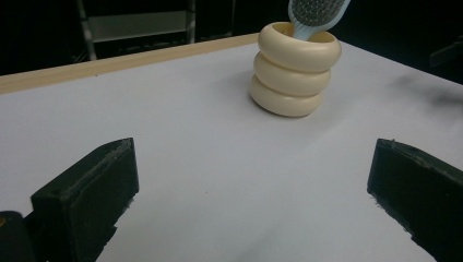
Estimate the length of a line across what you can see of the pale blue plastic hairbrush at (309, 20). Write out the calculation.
Real size ≈ 5.7 cm
Edge pixels: (291, 20), (339, 20)
Size in the image = 339 - 291 = 48 px
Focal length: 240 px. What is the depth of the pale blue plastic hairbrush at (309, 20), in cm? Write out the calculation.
Distance = focal length · real size / size in the image = 240 · 5.7 / 48 = 28.5 cm
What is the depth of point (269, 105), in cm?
30.9
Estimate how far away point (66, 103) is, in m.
0.28
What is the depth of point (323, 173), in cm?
25.2
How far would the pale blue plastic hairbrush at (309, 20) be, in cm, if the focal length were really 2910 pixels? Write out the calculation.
Distance = focal length · real size / size in the image = 2910 · 5.7 / 48 = 345.6 cm
